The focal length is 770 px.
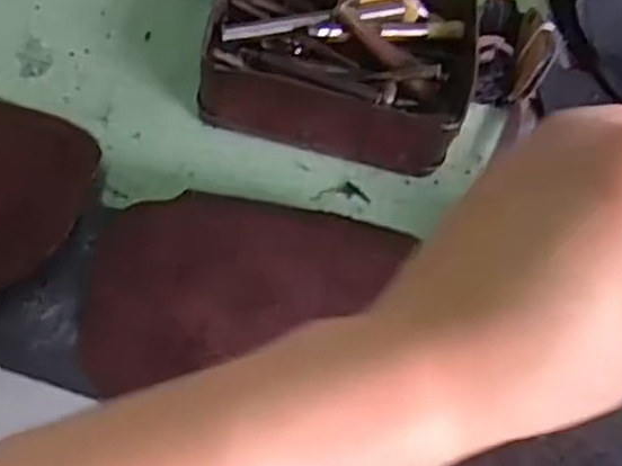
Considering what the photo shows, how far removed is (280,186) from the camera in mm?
376

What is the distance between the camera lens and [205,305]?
31.2cm

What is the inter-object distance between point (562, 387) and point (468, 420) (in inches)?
1.05

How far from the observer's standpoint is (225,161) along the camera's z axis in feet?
1.240

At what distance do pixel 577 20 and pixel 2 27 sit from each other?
0.981 feet

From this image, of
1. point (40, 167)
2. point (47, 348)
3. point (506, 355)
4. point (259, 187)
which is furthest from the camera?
point (259, 187)

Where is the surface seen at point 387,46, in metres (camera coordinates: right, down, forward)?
(0.036, -0.088, 0.368)

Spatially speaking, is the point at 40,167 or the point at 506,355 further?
the point at 40,167

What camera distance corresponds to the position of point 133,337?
30.2cm

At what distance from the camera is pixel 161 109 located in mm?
386

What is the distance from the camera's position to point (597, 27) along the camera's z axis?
1.334 ft

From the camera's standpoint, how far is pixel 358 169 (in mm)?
383

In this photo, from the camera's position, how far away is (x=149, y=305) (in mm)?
309

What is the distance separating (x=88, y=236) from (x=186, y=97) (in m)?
0.106

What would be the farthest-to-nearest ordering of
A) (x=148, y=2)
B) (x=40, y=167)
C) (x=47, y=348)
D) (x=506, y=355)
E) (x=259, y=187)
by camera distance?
(x=148, y=2), (x=259, y=187), (x=40, y=167), (x=47, y=348), (x=506, y=355)

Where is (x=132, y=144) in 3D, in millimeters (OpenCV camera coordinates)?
(-87, -43, 374)

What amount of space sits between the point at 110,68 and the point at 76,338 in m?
0.158

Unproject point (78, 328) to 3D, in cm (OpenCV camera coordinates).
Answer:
(-9.2, 3.8, 30.1)

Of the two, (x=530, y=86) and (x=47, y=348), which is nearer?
(x=47, y=348)

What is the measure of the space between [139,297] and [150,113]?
0.115 m

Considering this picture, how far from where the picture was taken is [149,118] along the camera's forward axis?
1.257 ft

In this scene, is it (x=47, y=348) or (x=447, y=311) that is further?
(x=47, y=348)

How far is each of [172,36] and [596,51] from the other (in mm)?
220
